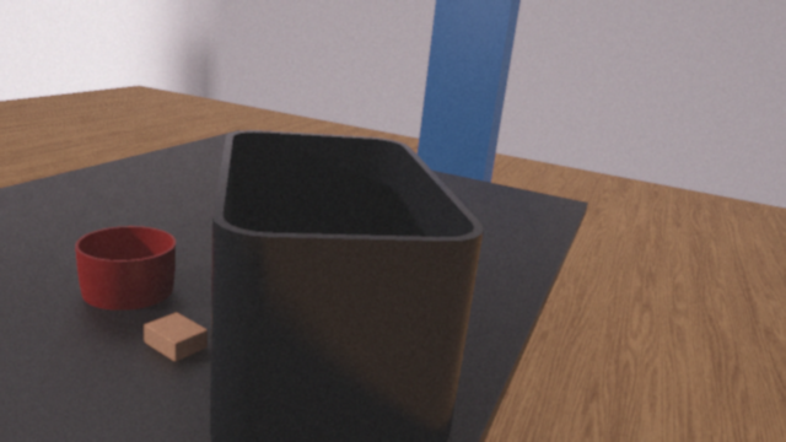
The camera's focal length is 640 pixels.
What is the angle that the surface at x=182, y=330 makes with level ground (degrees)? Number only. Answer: 0
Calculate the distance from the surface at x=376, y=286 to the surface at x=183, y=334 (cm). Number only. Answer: 28.8
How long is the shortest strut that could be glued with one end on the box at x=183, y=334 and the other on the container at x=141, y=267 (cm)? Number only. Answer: 6.8
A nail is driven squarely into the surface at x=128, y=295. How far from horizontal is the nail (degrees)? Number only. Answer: 5
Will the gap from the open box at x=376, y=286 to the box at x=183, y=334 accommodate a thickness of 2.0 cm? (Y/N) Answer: N
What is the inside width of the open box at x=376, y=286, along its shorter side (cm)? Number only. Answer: 21.6
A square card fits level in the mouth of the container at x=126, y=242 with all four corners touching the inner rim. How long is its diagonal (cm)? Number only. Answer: 11.2
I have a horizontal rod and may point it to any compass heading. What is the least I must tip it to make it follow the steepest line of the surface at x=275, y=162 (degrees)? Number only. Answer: 90
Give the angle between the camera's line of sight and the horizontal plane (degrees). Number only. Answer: 19
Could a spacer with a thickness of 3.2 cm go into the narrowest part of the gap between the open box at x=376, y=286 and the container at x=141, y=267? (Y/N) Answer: Y
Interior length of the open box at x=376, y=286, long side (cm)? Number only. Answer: 35.8
